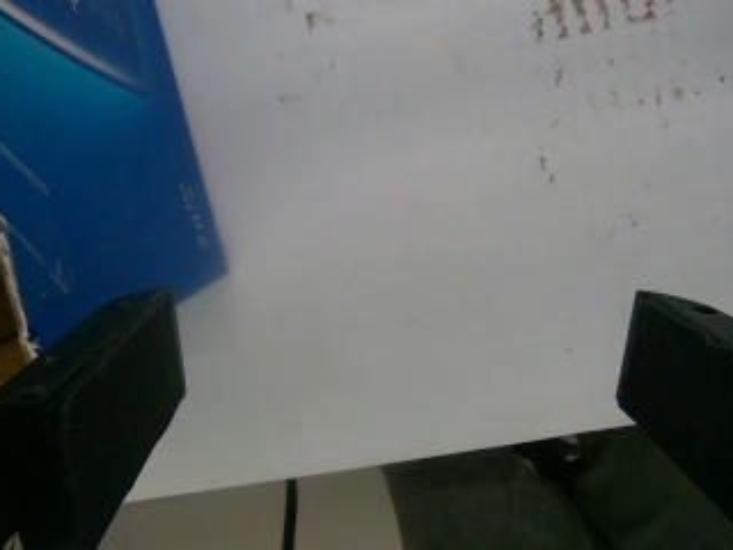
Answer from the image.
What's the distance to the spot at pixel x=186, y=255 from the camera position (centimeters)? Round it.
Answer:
Roughly 23 cm.
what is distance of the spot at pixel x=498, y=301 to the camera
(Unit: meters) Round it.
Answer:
About 0.29 m.
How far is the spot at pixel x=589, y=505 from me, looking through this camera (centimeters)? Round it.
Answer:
Its depth is about 48 cm.
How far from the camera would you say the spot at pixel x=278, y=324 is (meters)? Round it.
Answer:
Around 0.29 m.
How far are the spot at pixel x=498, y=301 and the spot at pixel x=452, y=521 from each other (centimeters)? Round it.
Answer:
approx 26 cm
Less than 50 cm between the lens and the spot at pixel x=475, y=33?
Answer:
Yes.
